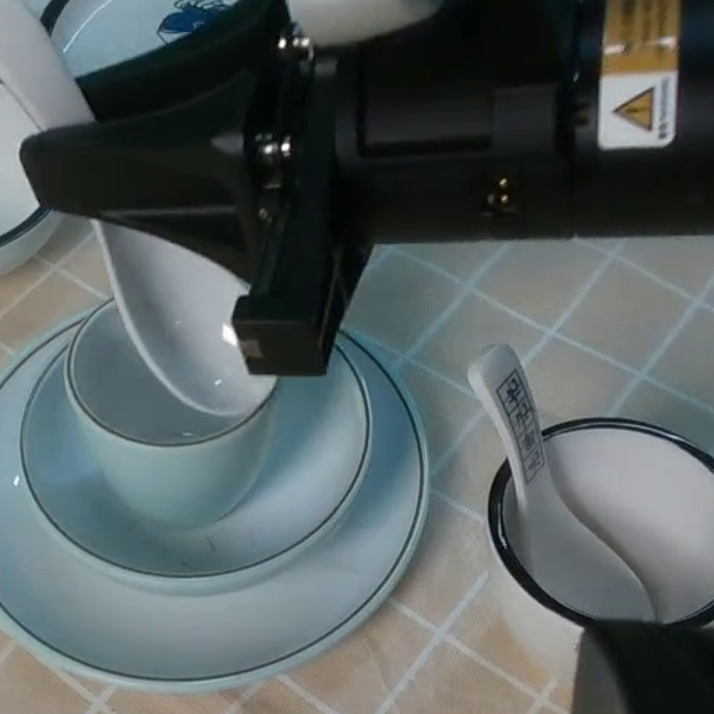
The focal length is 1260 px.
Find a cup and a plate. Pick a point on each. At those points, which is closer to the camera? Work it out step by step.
Cup: pixel (183, 455), depth ≈ 39.8 cm
Plate: pixel (145, 640), depth ≈ 44.1 cm
Depths: 39.8 < 44.1
Closer: cup
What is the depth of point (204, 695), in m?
0.439
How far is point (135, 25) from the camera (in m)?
0.661
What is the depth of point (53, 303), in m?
0.558
